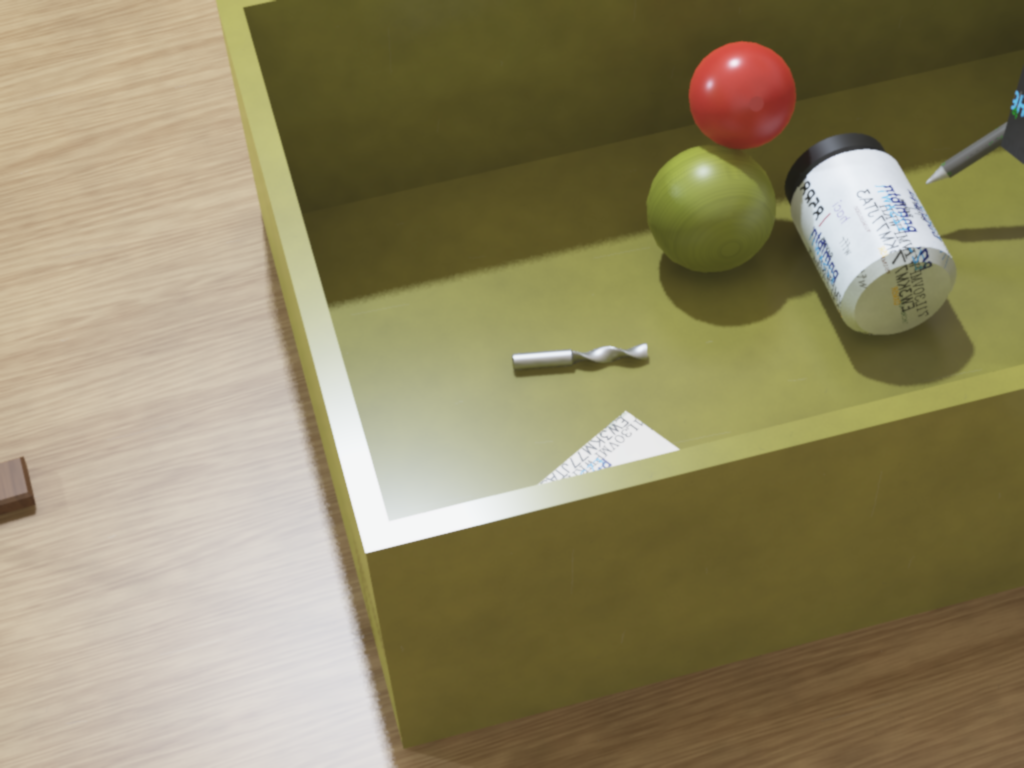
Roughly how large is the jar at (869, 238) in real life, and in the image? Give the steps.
Physical span ≈ 12.1 cm
Endpoints: (815, 145), (918, 324)
Apparent span = √((918 - 815)² + (324 - 145)²) = 207 px
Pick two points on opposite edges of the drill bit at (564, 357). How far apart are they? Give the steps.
Physical span ≈ 7.7 cm
Endpoints: (512, 362), (646, 351)
Apparent span = √((646 - 512)² + (362 - 351)²) = 134 px
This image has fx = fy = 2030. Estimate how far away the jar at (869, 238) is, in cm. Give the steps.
Depth = focal length · physical span / apparent span = 2030 · 12.1 / 207 = 118.7 cm
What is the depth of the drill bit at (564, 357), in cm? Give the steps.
Depth = focal length · physical span / apparent span = 2030 · 7.7 / 134 = 116.6 cm
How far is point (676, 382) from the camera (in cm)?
116.3
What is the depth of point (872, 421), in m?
0.92
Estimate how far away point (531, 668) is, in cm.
99.8
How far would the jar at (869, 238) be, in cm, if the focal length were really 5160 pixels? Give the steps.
Depth = focal length · physical span / apparent span = 5160 · 12.1 / 207 = 301.6 cm
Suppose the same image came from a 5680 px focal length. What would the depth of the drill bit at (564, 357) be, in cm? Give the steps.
Depth = focal length · physical span / apparent span = 5680 · 7.7 / 134 = 326.4 cm
